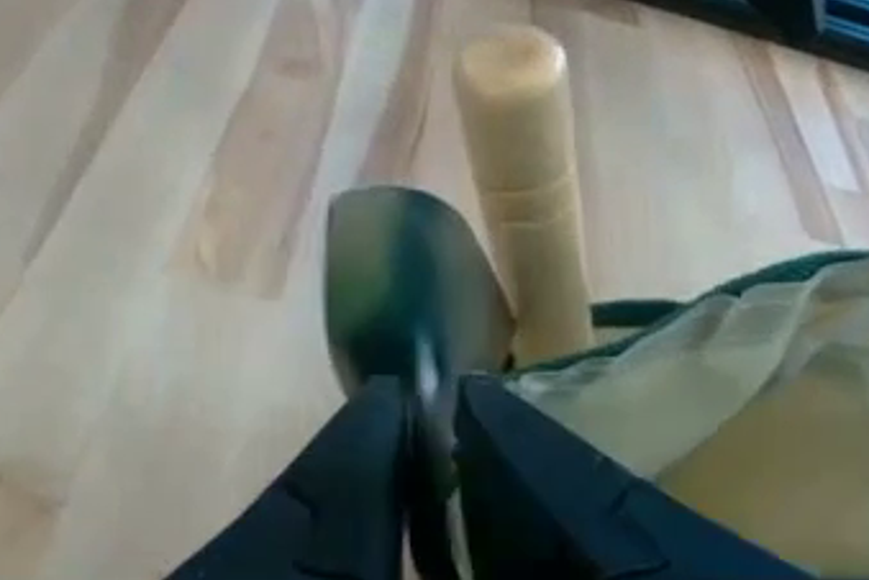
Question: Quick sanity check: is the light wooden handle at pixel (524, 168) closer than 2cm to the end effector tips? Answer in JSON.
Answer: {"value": false}

